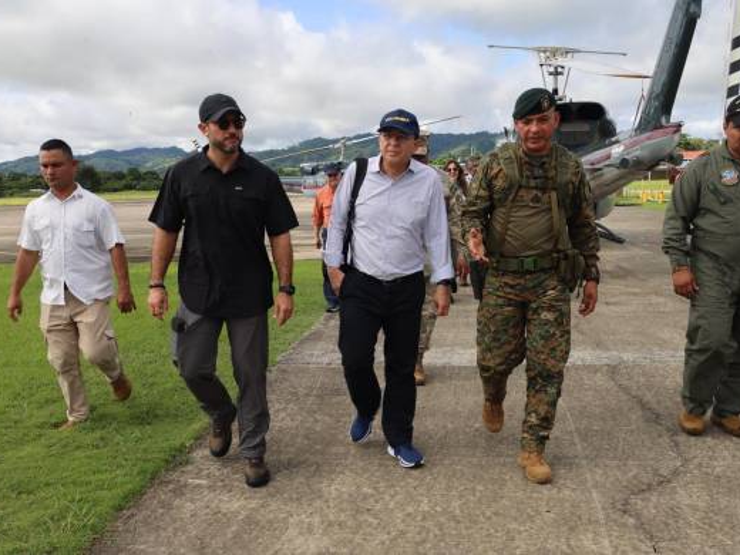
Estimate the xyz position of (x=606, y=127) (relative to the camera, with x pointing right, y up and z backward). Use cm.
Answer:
(493, 313, -1426)

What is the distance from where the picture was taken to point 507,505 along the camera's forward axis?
3.20 metres

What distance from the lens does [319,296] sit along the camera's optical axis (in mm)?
9550

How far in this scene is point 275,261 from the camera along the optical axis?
3.79 m

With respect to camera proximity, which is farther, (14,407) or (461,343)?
(461,343)

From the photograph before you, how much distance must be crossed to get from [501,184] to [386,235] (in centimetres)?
67

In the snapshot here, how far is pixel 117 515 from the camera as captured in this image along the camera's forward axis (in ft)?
10.4

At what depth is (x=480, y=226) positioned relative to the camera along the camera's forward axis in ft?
11.9

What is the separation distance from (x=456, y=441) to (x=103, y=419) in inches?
92.3

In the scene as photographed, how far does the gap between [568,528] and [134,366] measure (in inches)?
162

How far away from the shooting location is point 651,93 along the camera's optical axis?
1325cm

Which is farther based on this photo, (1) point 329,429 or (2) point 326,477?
(1) point 329,429

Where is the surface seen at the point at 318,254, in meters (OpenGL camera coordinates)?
(-1.16, 0.52, -15.23)

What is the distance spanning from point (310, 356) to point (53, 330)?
2317 millimetres

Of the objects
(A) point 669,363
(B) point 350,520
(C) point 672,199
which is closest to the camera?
(B) point 350,520

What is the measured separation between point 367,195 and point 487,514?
167 cm

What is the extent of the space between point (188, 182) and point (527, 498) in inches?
89.6

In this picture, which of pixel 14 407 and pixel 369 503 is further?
pixel 14 407

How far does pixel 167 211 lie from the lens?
3.52 metres

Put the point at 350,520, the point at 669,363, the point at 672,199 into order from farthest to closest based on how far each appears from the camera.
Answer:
1. the point at 669,363
2. the point at 672,199
3. the point at 350,520

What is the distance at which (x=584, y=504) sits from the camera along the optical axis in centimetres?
322

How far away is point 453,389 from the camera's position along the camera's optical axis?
513 cm

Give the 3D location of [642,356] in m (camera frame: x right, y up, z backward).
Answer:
(2.38, -0.69, -5.98)
